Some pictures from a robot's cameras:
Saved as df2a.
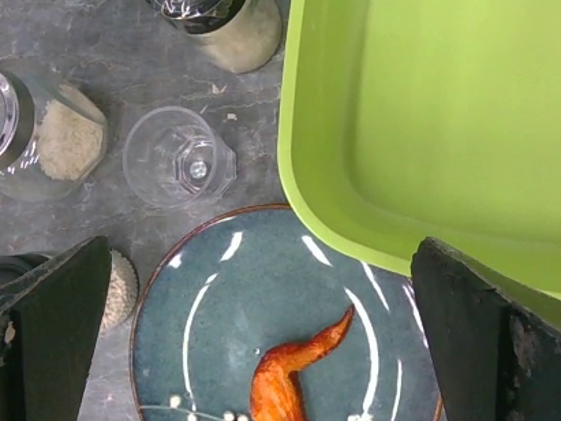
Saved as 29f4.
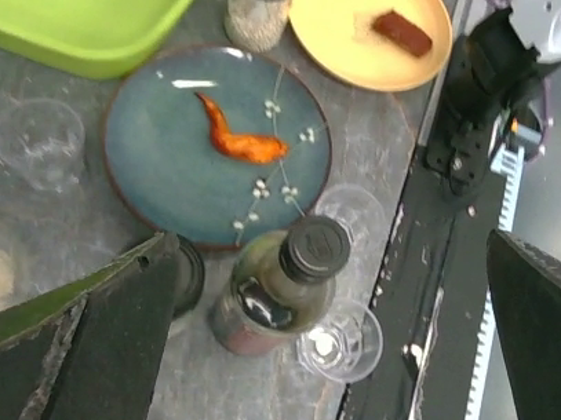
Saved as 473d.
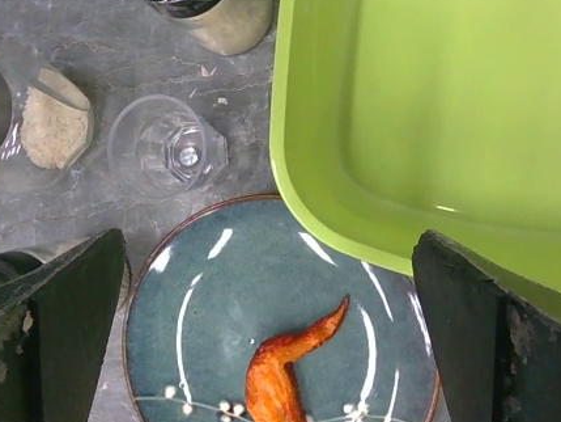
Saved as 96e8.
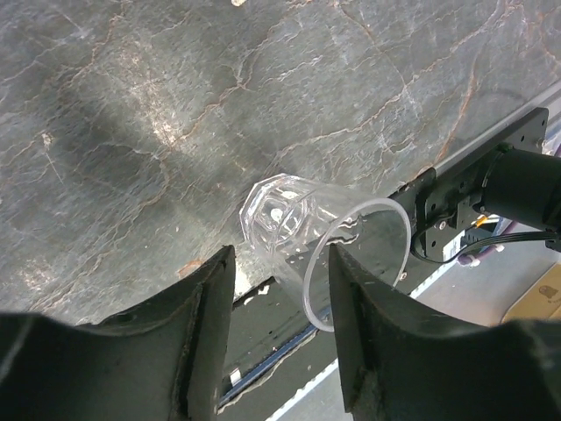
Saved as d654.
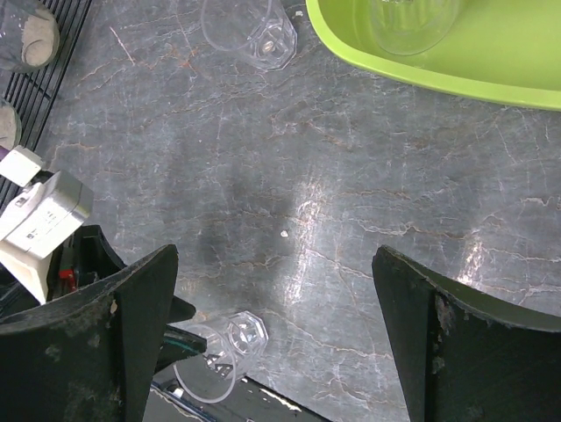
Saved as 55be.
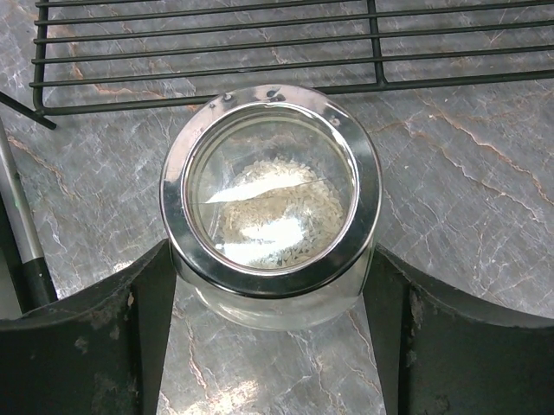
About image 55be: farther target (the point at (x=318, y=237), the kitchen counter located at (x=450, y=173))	the kitchen counter located at (x=450, y=173)
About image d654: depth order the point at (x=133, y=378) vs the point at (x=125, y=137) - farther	the point at (x=125, y=137)
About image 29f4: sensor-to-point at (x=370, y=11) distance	0.626 m
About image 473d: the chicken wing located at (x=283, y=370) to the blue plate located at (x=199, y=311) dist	0.072 m
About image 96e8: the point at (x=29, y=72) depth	0.120 m
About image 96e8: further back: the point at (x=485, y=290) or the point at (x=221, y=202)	the point at (x=485, y=290)
